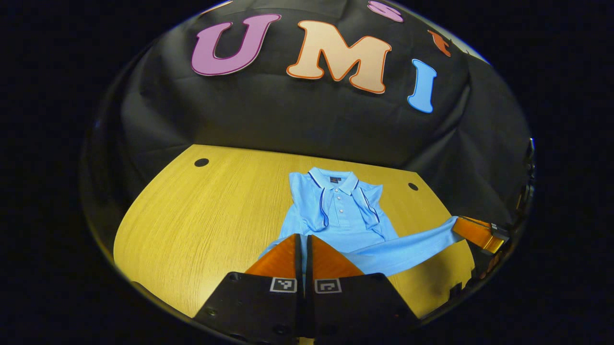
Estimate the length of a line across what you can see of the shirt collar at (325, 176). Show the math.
Real span ≈ 15.8 cm
Endpoints: (308, 172), (357, 185)
Span in pixels = √((357 − 308)² + (185 − 172)²) = 51 px
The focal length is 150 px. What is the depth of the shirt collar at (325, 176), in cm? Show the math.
Distance from the camera = focal length × real span ÷ span in pixels = 150 × 15.8 ÷ 51 = 46.5 cm
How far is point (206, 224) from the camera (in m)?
0.26
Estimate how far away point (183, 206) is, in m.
0.28
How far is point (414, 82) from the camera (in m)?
0.36
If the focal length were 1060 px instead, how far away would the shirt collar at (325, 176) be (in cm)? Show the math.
Distance from the camera = focal length × real span ÷ span in pixels = 1060 × 15.8 ÷ 51 = 328.4 cm
